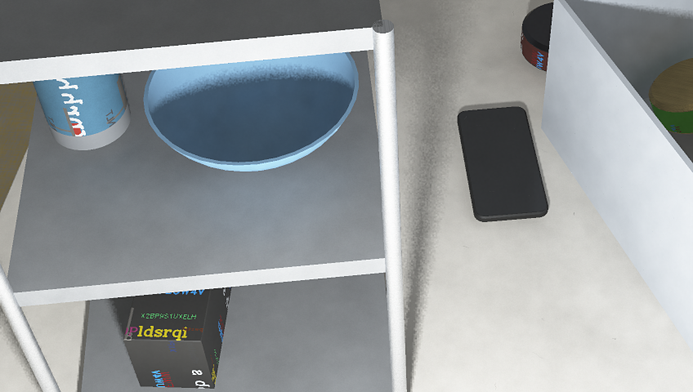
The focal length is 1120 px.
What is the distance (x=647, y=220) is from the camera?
0.962m

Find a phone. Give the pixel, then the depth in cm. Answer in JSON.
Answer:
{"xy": [501, 164], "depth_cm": 109.7}

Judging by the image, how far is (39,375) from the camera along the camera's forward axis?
82.6 centimetres

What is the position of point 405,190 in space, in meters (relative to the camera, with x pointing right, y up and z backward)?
(0.058, 0.005, -1.093)

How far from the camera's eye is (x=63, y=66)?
0.614 metres

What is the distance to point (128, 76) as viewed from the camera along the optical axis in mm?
899

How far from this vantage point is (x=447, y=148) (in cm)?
112.7

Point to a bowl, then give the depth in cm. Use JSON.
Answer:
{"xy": [252, 109], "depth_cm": 86.0}

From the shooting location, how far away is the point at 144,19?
0.625 meters

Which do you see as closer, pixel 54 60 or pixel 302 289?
pixel 54 60

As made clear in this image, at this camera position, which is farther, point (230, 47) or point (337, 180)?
point (337, 180)

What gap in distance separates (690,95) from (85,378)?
0.606 metres

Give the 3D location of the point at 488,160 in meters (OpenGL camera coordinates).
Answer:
(0.139, 0.035, -1.101)

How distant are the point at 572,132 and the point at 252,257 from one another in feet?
1.373

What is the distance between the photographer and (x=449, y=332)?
3.216 feet

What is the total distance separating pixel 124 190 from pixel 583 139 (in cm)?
44.7

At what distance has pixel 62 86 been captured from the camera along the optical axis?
31.40 inches

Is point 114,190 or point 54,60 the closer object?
point 54,60

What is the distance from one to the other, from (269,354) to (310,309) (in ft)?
0.184
